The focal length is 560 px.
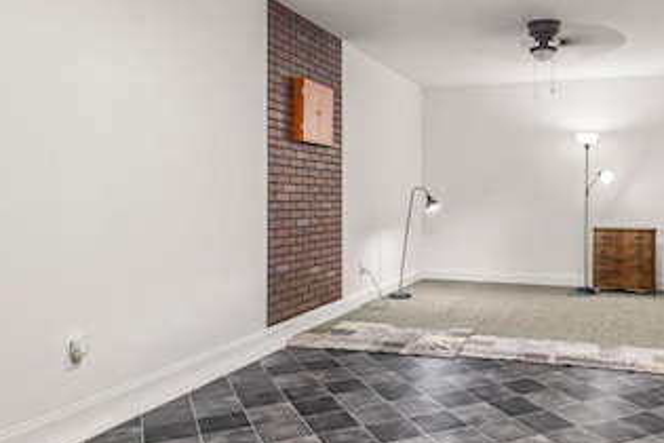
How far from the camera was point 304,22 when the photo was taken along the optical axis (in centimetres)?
458

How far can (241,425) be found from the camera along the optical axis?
9.32ft

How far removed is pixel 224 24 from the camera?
146 inches

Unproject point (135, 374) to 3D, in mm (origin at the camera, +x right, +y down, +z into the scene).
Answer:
(-969, 786, 3139)

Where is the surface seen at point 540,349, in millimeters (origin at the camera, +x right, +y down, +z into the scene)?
(1451, 880, 3679)

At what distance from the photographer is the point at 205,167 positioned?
3605 mm

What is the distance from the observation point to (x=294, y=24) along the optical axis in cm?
444

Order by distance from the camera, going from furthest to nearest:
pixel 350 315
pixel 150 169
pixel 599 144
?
pixel 599 144 → pixel 350 315 → pixel 150 169

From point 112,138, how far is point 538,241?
515cm

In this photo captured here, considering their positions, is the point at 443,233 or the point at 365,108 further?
the point at 443,233

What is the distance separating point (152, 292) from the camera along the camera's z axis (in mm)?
3238

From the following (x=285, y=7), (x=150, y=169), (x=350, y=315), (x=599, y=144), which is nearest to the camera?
(x=150, y=169)

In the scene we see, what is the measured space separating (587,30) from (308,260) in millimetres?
3046

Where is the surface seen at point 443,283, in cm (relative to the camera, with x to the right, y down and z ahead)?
(143, 77, 684)

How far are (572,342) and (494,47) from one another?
286 centimetres

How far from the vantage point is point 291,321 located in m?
4.44

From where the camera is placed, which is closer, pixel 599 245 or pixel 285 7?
pixel 285 7

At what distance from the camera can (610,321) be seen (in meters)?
4.44

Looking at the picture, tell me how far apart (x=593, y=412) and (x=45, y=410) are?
2519mm

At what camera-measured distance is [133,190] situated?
10.2 ft

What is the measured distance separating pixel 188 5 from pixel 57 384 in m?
2.13

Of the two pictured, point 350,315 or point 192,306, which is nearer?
point 192,306

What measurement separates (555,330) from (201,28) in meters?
3.33
